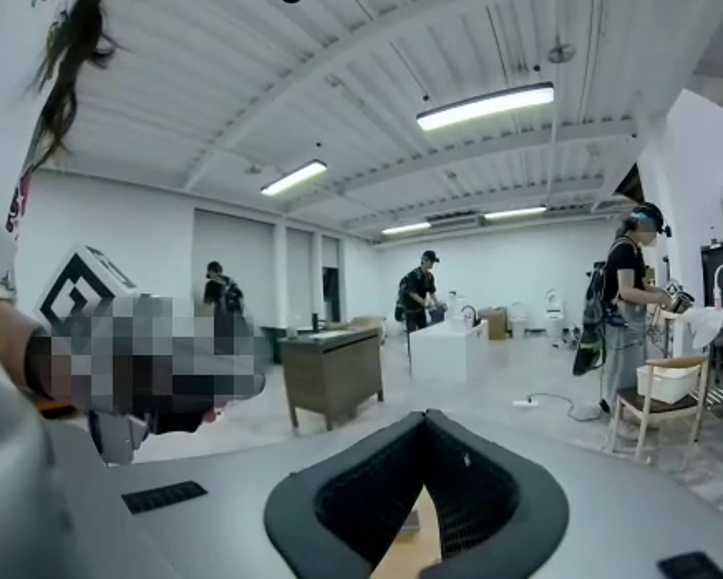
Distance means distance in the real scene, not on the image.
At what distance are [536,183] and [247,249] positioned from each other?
530.8 cm

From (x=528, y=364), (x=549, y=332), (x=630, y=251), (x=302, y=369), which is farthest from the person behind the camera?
(x=549, y=332)

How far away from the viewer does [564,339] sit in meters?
3.643

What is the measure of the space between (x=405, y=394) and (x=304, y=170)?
2816mm

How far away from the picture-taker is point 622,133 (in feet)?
4.857

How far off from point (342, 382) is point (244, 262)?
348.8 centimetres

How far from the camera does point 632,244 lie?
89.2 centimetres

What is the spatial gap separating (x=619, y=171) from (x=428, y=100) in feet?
9.590

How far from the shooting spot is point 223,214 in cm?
430.9

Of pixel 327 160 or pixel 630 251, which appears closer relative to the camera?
pixel 630 251

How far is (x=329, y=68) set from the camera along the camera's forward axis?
62.10 inches

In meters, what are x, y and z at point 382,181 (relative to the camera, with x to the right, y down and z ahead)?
(0.257, -1.575, 3.511)

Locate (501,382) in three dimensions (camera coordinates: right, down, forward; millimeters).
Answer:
(1533, 1067, 2411)

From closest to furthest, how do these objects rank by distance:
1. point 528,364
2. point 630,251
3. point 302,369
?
point 630,251
point 302,369
point 528,364

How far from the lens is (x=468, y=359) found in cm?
263.0

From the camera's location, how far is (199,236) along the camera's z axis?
3969 millimetres

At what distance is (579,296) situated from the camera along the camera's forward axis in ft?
12.777

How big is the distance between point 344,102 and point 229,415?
3.209 m

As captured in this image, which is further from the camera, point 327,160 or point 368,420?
point 327,160

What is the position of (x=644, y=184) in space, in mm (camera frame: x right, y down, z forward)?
(3325, -1355, 1684)

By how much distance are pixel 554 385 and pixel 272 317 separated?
15.390 feet

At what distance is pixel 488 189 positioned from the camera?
3.950 meters
